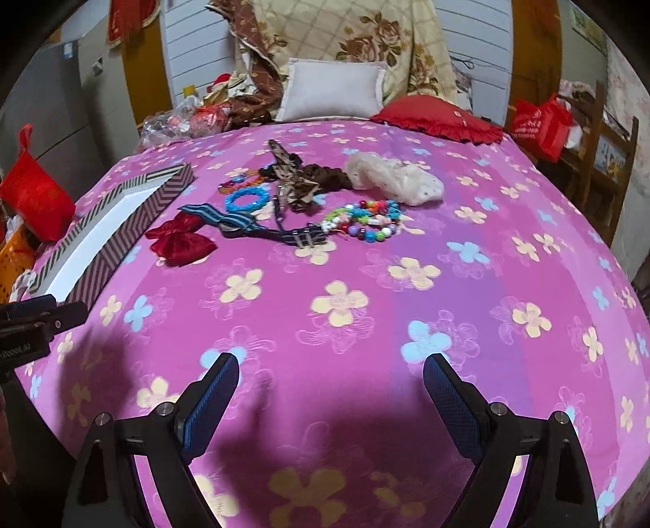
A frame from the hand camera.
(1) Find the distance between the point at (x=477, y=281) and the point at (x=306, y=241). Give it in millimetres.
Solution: ~162 mm
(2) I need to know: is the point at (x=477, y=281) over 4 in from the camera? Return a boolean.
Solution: True
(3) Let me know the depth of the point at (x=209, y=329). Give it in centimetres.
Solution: ~17.7 cm
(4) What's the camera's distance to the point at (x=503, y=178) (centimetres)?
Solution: ~35.8 cm
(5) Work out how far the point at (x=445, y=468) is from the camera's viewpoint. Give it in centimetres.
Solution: ~10.4 cm
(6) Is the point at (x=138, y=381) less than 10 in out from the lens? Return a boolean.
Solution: True
